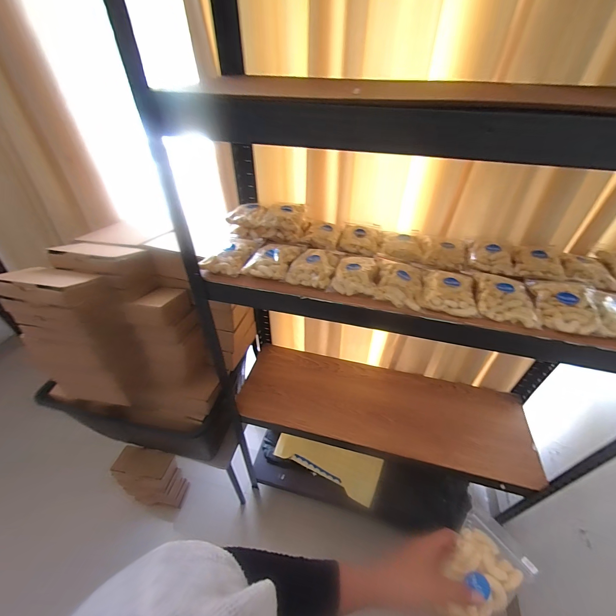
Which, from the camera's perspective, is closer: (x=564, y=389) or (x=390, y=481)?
(x=564, y=389)

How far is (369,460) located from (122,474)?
93.7 cm

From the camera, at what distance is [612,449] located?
595mm

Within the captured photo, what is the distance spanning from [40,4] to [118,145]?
29.8 centimetres

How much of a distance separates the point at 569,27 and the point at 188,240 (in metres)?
0.68

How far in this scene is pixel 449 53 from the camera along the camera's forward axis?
0.52 metres

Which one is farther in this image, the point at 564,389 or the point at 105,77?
the point at 564,389

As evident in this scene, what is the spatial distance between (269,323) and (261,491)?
0.77 metres

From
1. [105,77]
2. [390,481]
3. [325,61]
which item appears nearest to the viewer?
[325,61]

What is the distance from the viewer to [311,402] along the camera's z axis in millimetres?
957

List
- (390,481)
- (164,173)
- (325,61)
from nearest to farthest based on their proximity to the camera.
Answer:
(164,173) → (325,61) → (390,481)

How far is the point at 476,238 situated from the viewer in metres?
0.69

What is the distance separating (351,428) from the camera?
0.93 metres

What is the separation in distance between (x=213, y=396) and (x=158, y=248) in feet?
1.37

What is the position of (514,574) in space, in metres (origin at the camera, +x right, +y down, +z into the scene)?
(0.261, 0.337, 0.376)

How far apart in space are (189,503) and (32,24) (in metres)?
1.53

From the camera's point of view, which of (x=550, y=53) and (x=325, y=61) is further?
(x=325, y=61)

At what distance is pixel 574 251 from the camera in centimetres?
66.5

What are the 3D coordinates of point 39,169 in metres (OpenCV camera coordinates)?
(-0.718, -0.368, 0.794)

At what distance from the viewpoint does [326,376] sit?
100.7 cm

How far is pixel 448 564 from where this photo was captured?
390mm

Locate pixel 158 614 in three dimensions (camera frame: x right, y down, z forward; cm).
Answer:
(-7.7, 15.9, 15.4)

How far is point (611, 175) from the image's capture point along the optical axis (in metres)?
0.57
